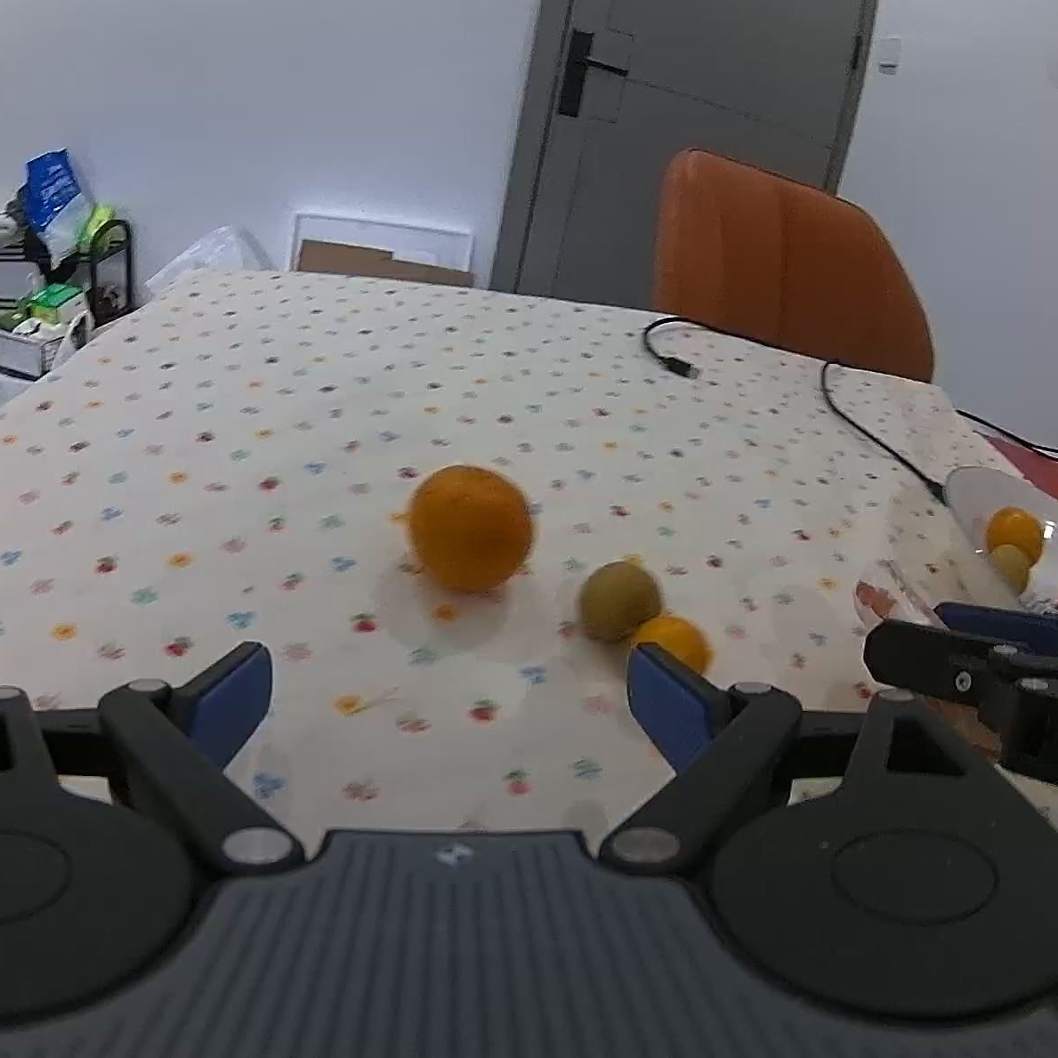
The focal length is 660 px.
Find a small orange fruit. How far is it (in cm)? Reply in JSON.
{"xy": [467, 521], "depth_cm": 20.2}
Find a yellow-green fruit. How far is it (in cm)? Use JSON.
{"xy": [620, 598], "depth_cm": 19.7}
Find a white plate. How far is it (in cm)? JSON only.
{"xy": [981, 489], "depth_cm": 28.9}
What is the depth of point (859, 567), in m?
0.26
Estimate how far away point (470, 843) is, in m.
0.06
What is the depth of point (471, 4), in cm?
128.2
